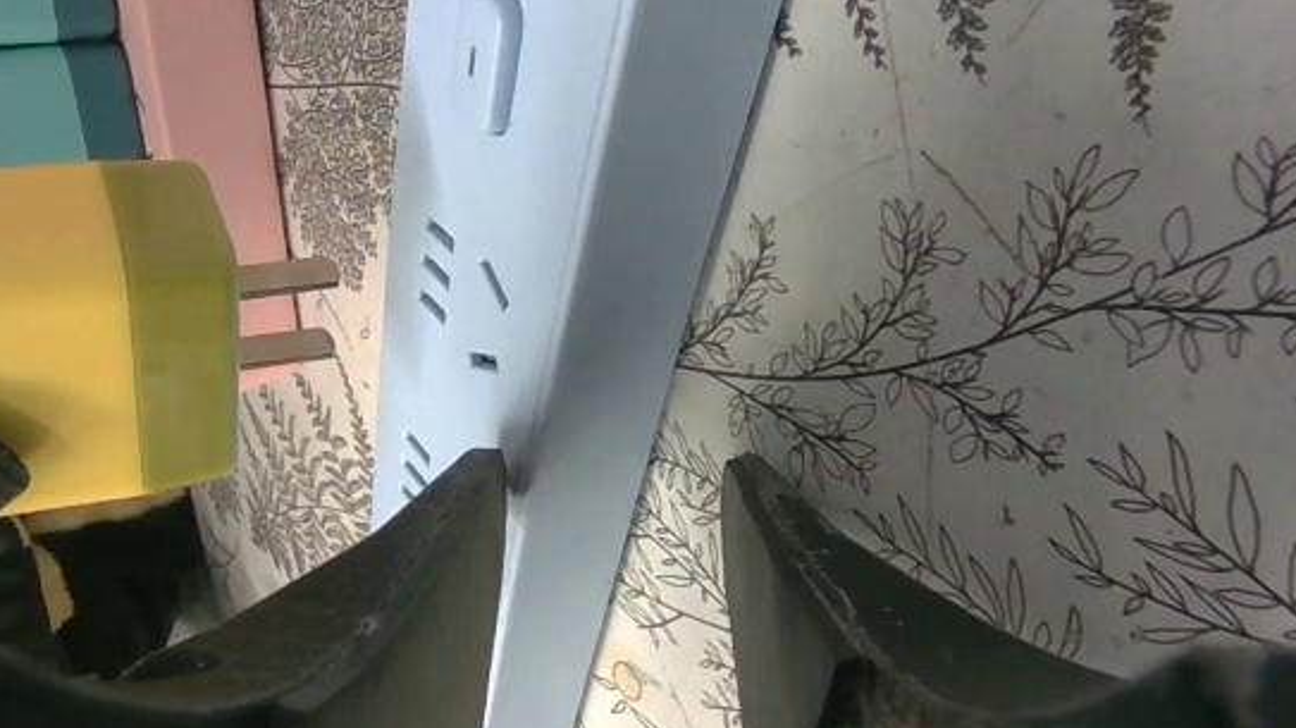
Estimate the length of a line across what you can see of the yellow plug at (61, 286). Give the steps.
Physical size ~ 4.2 cm
Endpoints: (54, 165), (75, 505)
Size in pixels = sqrt((75 - 54)**2 + (505 - 165)**2) = 341 px
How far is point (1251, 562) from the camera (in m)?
0.099
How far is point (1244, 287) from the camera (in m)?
0.093
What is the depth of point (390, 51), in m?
0.205
